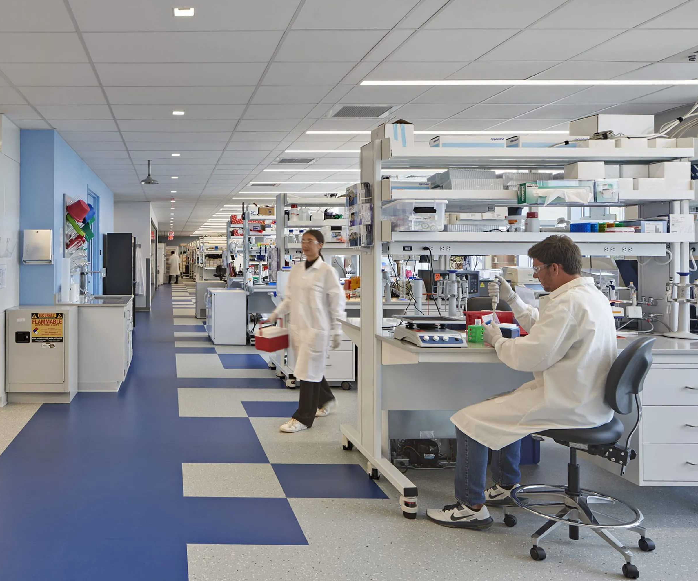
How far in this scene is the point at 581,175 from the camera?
362 cm

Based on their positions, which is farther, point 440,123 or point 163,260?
point 163,260

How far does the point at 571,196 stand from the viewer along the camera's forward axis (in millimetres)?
3553

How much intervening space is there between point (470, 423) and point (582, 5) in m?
2.59

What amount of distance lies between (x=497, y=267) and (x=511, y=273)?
6.48 m

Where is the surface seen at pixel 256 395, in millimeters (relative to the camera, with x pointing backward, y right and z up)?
(-5970, -863, -982)

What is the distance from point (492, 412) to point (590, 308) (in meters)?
0.64

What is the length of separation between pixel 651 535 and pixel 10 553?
114 inches

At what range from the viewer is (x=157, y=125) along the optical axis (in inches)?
269

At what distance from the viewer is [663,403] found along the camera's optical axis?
3.15m

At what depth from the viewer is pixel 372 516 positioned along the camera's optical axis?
3.18 m

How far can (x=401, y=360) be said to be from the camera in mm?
3393

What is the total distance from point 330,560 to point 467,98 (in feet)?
15.0

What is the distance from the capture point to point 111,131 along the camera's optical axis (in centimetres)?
706

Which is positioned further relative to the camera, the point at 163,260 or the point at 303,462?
the point at 163,260

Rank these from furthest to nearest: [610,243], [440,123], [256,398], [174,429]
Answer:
[440,123]
[256,398]
[174,429]
[610,243]

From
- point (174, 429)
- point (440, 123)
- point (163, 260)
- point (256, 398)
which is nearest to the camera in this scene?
point (174, 429)

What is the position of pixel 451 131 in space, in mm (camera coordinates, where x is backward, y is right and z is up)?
(-7438, 1200, 1864)

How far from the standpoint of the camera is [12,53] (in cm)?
442

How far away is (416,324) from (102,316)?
3.77 m

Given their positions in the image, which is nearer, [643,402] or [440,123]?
[643,402]

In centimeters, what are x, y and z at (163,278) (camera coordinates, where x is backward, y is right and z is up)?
(-3355, -978, 65)

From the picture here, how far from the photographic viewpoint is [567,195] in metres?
3.56
